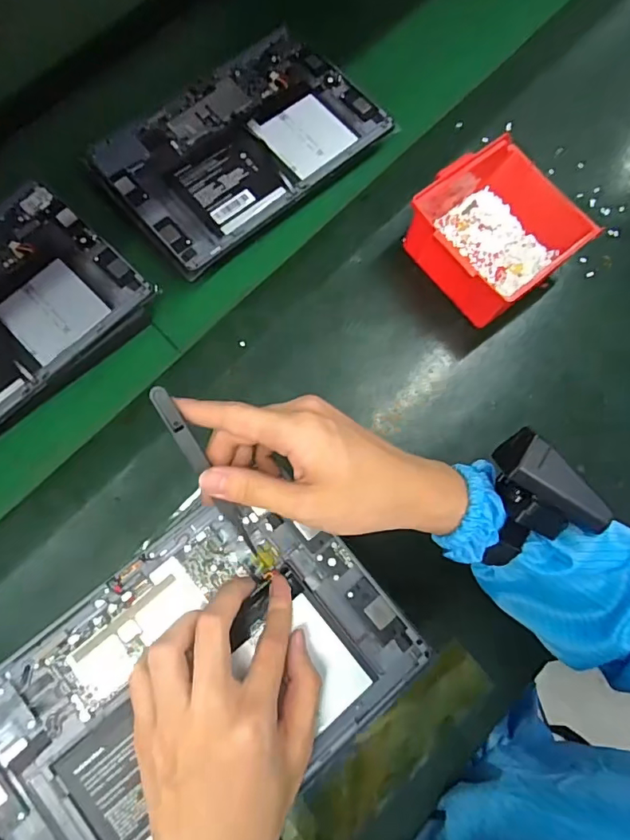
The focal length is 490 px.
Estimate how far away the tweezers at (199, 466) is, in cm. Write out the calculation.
Edges: (152, 387), (257, 555)
True span across the view ≈ 11.8 cm
Apparent span = √((257 − 152)² + (555 − 387)²) = 198 px
Depth = focal length × true span ÷ apparent span = 490 × 11.8 ÷ 198 = 29.2 cm
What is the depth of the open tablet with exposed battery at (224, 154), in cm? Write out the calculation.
Edges: (134, 221), (338, 68)
True span across the view ≈ 25.1 cm
Apparent span = √((338 − 134)² + (221 − 68)²) = 255 px
Depth = focal length × true span ÷ apparent span = 490 × 25.1 ÷ 255 = 48.2 cm
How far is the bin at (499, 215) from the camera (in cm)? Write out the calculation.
Edges: (434, 284), (548, 179)
True span across the view ≈ 14.0 cm
Apparent span = √((548 − 434)² + (284 − 179)²) = 155 px
Depth = focal length × true span ÷ apparent span = 490 × 14.0 ÷ 155 = 44.3 cm
